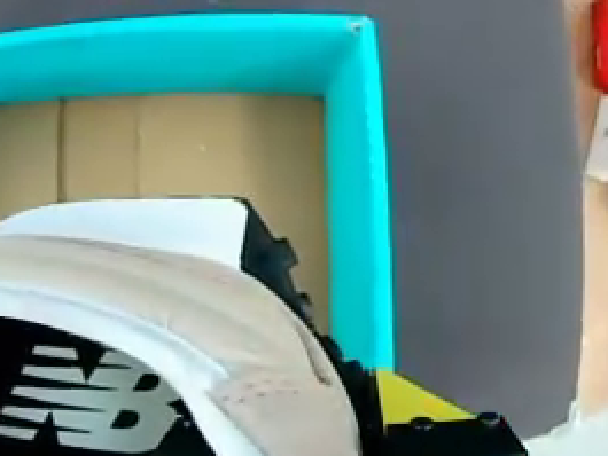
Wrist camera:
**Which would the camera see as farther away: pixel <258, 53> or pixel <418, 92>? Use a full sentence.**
Comparing pixel <418, 92> and pixel <258, 53>, the more distant object is pixel <418, 92>.

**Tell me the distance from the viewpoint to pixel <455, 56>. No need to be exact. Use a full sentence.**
Looking through the camera, pixel <455, 56> is about 38 centimeters away.

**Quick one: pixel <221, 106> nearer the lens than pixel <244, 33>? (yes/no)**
No.

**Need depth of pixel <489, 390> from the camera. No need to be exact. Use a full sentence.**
From the viewpoint of this photo, pixel <489, 390> is 40 centimeters away.

